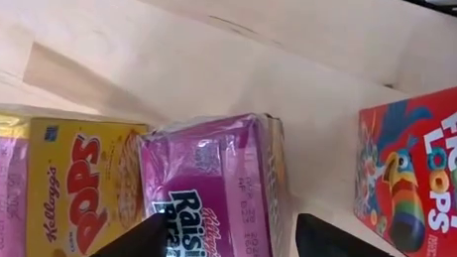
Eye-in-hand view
Sweeping sideways from the photo's centre, which direction gets you to the edge without ever passing the red cereal box located at (439, 180), right or left?
[A] right
[B] left
B
To group a napkin with the red cereal box located at (439, 180), which side of the photo, left or right, should it be placed on?
[A] left
[B] right
B
